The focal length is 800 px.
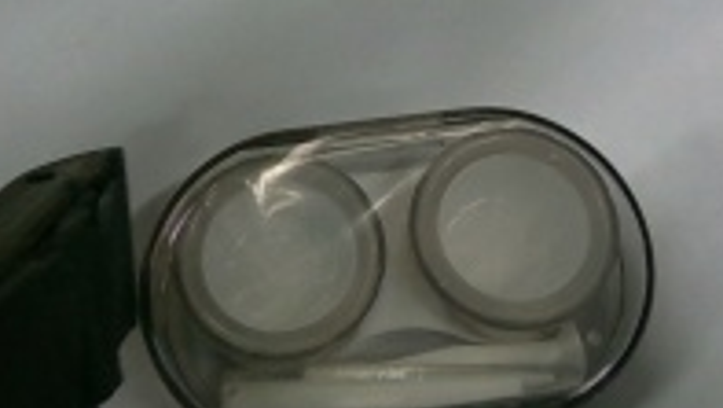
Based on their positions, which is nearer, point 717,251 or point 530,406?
point 530,406

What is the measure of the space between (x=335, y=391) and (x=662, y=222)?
57mm

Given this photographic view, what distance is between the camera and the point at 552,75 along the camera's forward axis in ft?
0.414

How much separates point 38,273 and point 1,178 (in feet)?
0.175

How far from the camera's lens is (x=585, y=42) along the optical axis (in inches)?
5.03

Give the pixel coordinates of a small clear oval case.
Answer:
(398, 281)

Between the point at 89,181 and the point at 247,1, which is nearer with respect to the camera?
the point at 89,181

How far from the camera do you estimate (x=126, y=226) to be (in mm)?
94

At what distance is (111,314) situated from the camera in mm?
93

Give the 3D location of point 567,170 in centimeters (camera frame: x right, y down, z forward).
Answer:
(2.7, -0.4, 10.2)

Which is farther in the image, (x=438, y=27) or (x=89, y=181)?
(x=438, y=27)

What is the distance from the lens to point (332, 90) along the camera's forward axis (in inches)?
4.90

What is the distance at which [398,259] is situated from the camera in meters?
0.101

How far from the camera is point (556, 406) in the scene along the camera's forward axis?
9.8 centimetres

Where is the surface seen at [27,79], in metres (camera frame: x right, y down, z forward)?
(-0.052, -0.019, 0.124)

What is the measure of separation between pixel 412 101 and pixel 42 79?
0.058 m

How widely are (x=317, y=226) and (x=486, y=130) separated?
0.025 meters

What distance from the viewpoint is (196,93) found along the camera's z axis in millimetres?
124
